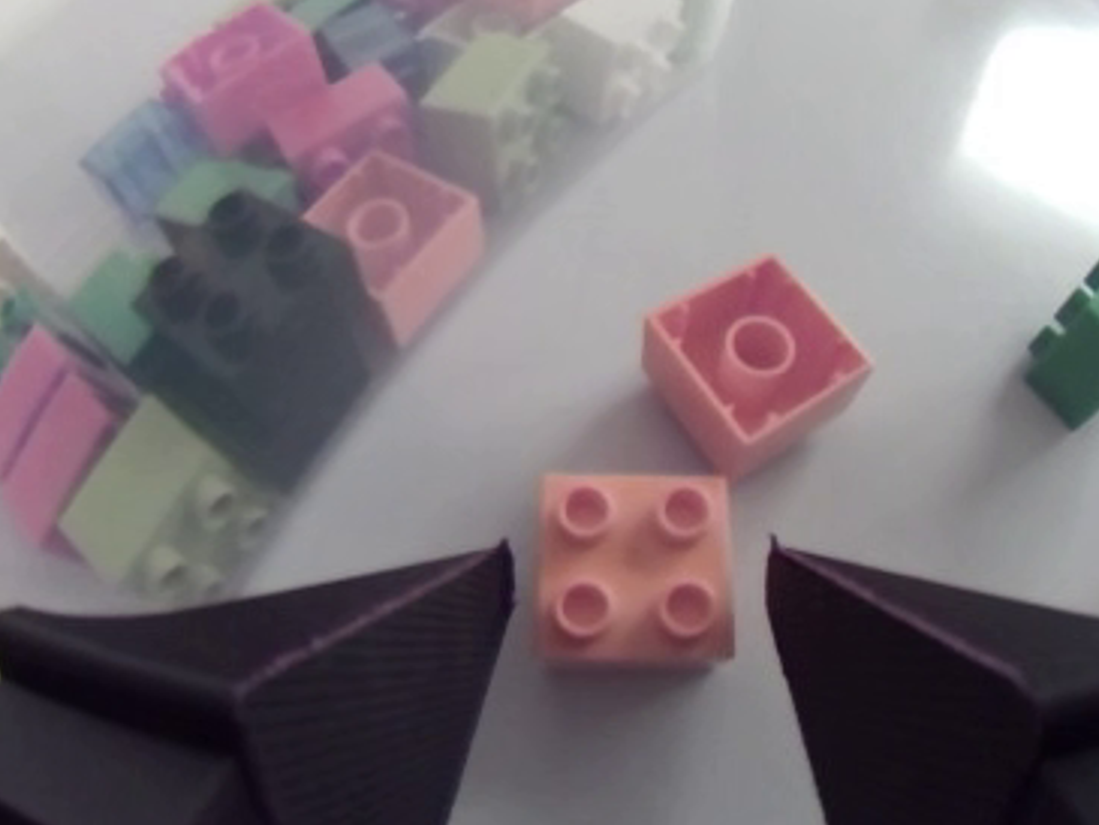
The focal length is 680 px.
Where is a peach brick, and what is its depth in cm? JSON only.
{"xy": [639, 561], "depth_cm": 10.1}
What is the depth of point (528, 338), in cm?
14.9
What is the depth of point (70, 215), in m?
0.084
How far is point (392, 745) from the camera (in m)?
0.062
